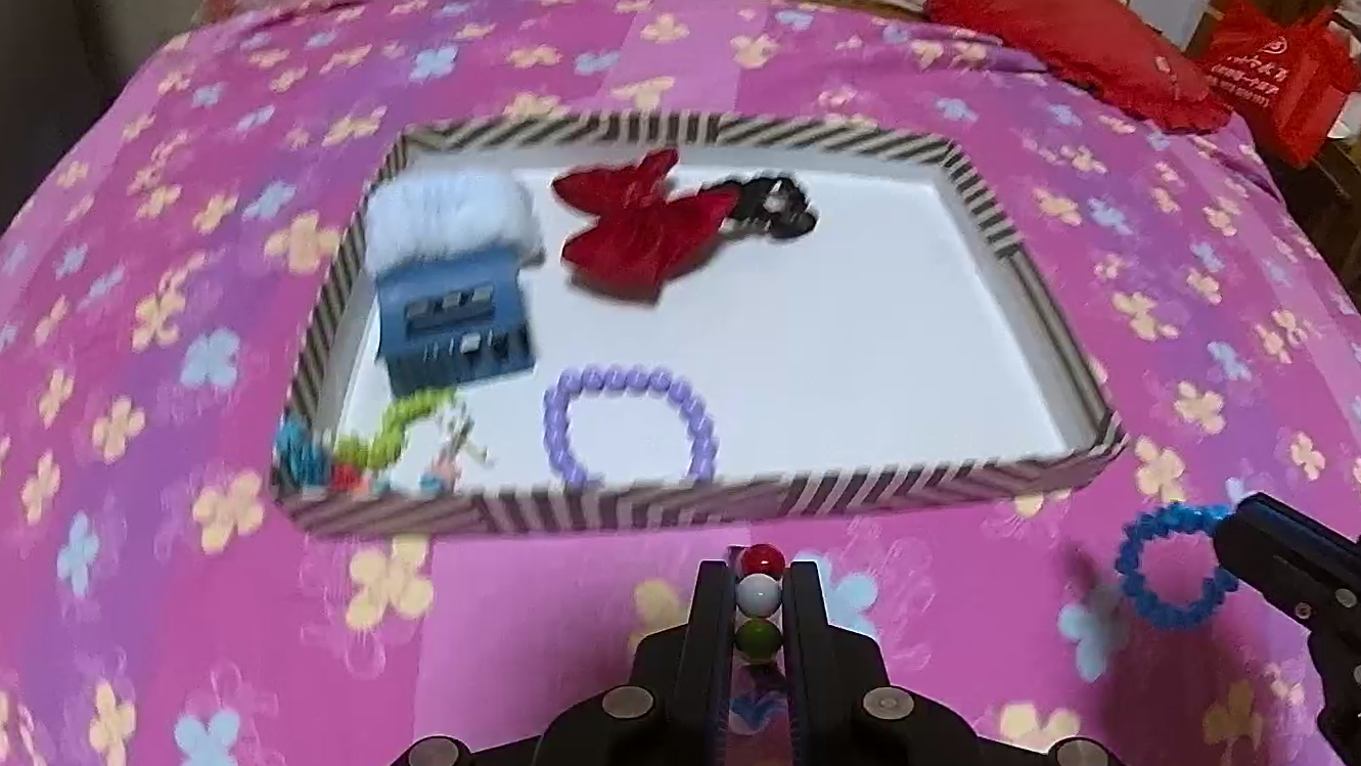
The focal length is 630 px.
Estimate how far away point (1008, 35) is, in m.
0.618
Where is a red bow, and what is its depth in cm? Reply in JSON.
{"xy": [644, 238], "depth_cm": 27.2}
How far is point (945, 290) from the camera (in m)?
0.322
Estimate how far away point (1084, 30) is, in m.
0.599
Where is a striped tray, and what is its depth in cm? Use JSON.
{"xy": [684, 501], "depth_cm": 20.2}
